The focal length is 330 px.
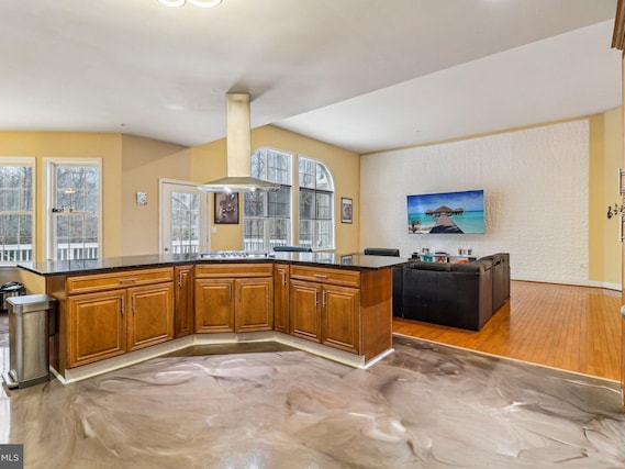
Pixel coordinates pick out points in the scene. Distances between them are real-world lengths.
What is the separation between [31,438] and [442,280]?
158 inches

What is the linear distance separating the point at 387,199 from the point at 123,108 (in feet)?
23.2

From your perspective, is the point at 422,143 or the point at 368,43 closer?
the point at 368,43

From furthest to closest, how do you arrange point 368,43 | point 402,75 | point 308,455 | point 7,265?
point 7,265, point 402,75, point 368,43, point 308,455

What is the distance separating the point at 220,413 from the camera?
2.16 m

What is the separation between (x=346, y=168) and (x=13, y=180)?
7231mm

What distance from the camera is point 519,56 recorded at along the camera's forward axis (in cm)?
425

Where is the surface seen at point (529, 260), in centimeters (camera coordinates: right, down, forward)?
(475, 58, 749)

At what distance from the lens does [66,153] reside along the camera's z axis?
507 centimetres

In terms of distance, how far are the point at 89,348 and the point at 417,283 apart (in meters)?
3.64

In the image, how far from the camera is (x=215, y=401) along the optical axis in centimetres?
231

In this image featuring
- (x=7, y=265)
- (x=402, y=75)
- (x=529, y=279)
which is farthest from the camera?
(x=529, y=279)

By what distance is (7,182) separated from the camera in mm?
5021

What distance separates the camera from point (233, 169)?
148 inches

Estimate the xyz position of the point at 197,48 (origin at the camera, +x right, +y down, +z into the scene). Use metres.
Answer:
(-0.97, -1.56, 2.76)

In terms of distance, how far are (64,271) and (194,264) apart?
113 centimetres

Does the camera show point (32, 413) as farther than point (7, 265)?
No

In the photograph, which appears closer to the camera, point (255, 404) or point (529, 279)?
point (255, 404)

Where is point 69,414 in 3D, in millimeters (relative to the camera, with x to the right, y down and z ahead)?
(-1595, 1182, 2116)

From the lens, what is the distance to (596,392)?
2.51 meters

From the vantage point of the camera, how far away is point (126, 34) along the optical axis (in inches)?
99.1

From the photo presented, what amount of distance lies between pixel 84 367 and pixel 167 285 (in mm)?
914

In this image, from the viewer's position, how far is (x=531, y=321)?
4.40 metres
